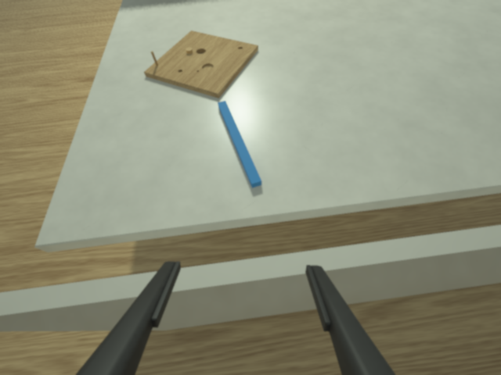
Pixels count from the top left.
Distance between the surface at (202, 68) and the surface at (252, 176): 33 cm
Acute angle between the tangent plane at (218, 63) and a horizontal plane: 1 degree
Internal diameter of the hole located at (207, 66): 3 cm
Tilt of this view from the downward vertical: 31 degrees
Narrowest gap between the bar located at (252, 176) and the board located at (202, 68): 3 cm
